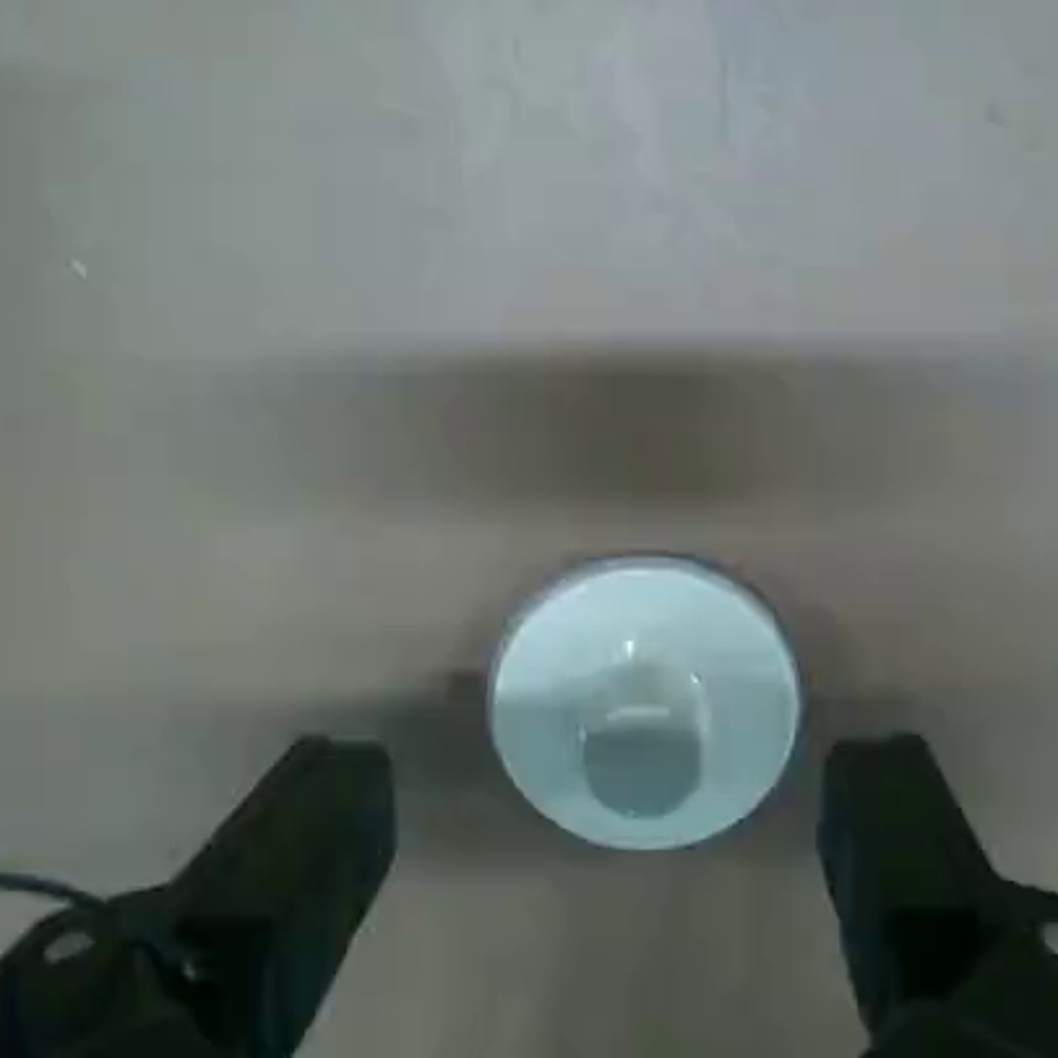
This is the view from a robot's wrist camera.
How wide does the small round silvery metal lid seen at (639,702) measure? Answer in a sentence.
The physical width of the small round silvery metal lid seen at (639,702) comes out to 60 mm.
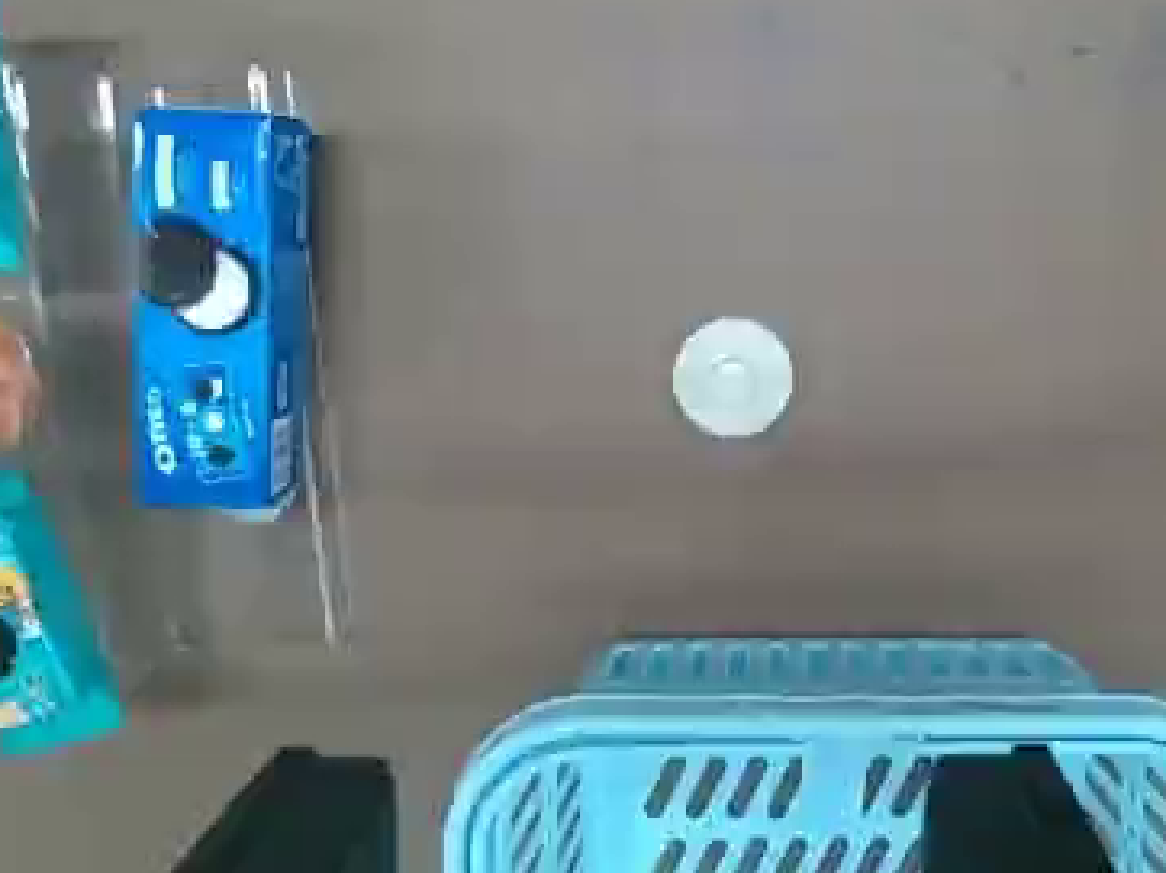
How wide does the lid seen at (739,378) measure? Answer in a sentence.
The physical width of the lid seen at (739,378) comes out to 62 mm.
